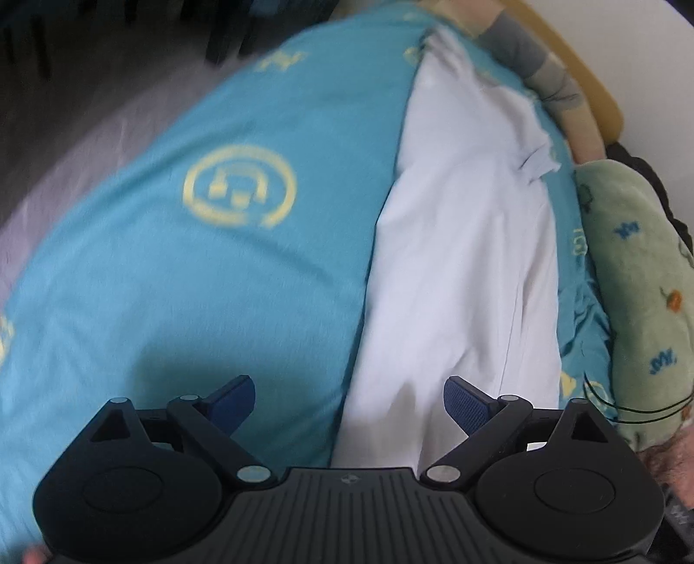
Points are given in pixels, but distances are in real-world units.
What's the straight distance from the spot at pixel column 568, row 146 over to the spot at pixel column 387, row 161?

682 millimeters.

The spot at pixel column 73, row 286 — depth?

134 millimeters.

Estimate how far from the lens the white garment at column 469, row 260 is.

258 millimeters.

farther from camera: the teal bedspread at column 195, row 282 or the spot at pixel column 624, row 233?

The spot at pixel column 624, row 233.

